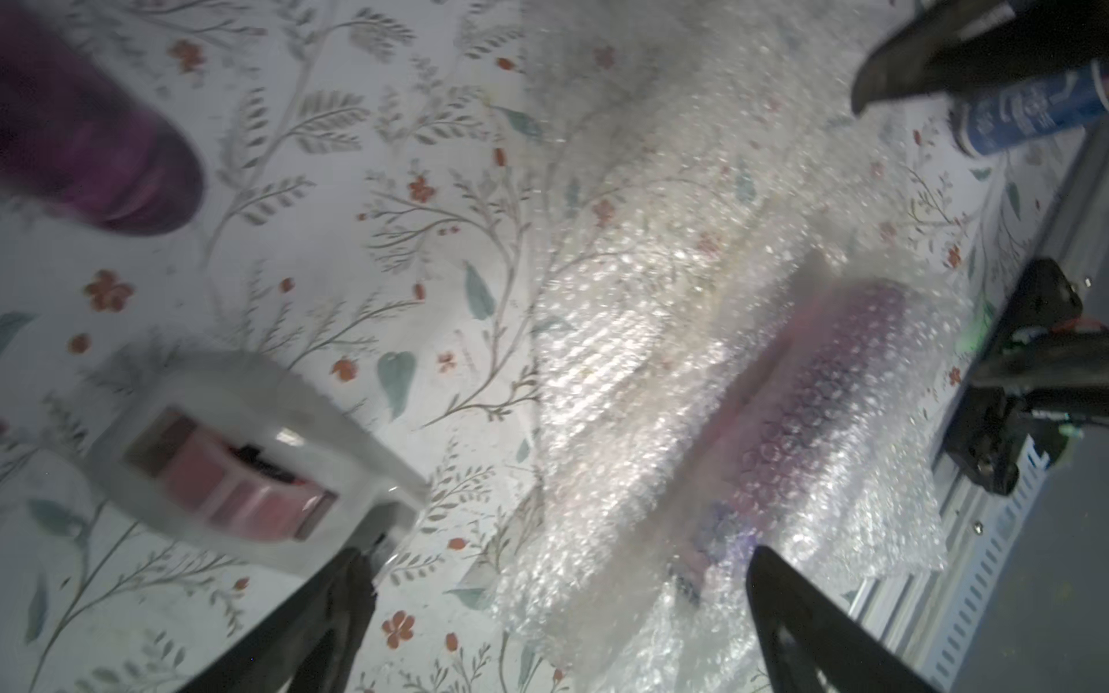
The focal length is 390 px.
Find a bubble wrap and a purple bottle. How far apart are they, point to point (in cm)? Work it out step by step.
Bubble wrap: at (741, 333), depth ≈ 26.4 cm
Purple bottle: at (140, 196), depth ≈ 16.0 cm
Offset in the image plane ≈ 30.1 cm
Depth offset = 26.4 - 16.0 = 10.4 cm
Total distance = √(offset in the image plane² + depth offset²) = √(30.1² + 10.4²) = 31.8 cm
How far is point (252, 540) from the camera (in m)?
0.148
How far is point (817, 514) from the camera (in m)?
0.202
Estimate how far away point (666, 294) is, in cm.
24.8
